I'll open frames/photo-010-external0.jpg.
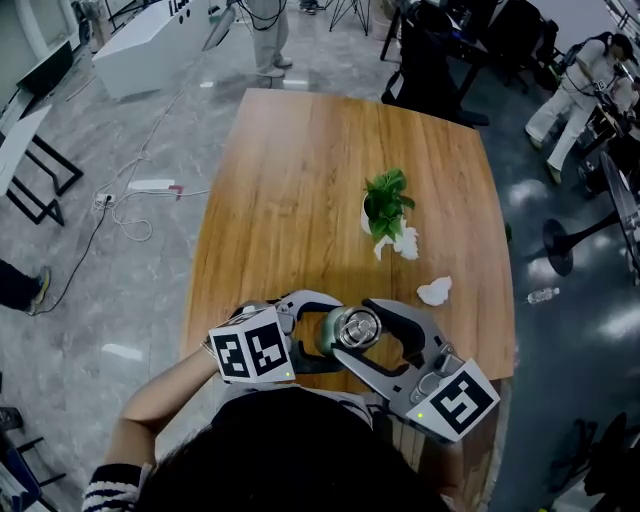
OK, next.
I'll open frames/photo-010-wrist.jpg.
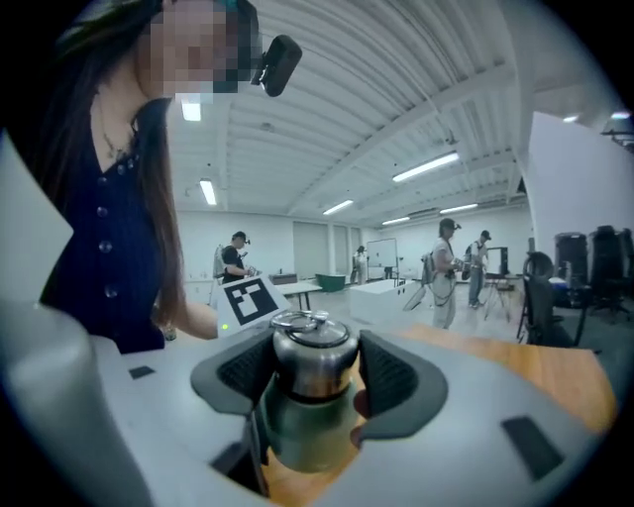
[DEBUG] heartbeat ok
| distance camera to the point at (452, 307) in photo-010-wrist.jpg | 4.3 feet |
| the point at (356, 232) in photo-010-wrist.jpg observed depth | 18.5 feet |
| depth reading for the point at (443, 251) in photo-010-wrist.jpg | 4.2 feet |
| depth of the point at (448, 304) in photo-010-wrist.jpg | 4.3 feet |
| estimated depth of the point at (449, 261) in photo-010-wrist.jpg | 4.1 feet |
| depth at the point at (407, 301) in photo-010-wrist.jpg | 9.5 feet |
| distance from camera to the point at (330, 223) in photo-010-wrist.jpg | 17.3 feet |
